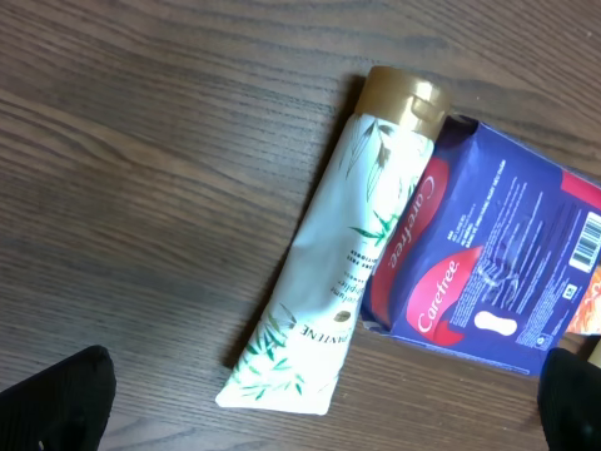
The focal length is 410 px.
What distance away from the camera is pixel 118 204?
0.226 metres

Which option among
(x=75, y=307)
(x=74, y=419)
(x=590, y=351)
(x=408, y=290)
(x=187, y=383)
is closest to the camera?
(x=74, y=419)

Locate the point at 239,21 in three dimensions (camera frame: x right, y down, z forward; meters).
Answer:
(-0.032, -0.109, 0.219)

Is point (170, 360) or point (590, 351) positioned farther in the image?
point (590, 351)

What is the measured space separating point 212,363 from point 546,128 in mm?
269

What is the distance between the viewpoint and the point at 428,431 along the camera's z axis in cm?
29.8

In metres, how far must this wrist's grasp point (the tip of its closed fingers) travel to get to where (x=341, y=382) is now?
0.197

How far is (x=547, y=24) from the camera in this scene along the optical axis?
0.252m

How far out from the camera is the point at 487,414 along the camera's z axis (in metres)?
0.306

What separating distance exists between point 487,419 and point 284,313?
20.2 cm

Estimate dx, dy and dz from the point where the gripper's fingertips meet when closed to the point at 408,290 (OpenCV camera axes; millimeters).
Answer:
(52, -1, 112)

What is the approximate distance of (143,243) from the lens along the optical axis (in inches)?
9.18

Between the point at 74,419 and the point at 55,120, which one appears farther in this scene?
the point at 55,120

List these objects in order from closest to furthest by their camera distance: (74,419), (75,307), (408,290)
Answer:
(74,419)
(408,290)
(75,307)

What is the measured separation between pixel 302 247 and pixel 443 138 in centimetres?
9.6

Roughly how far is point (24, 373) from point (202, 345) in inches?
3.85

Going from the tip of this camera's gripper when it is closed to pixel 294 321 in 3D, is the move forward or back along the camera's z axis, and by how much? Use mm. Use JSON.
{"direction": "forward", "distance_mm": 128}

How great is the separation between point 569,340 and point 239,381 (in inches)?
10.11

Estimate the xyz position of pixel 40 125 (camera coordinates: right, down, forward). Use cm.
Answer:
(-13.2, -5.1, 21.2)

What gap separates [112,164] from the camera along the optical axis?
222 mm

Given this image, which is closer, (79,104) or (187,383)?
(79,104)

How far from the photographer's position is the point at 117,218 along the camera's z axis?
228 millimetres

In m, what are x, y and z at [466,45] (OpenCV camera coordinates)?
(0.103, -0.111, 0.245)

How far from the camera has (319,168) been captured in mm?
244

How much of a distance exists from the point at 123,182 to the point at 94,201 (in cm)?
1.8

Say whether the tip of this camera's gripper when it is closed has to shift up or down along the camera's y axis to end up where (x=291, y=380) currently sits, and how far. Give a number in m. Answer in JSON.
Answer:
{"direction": "down", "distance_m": 0.056}

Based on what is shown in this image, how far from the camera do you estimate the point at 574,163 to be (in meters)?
0.276
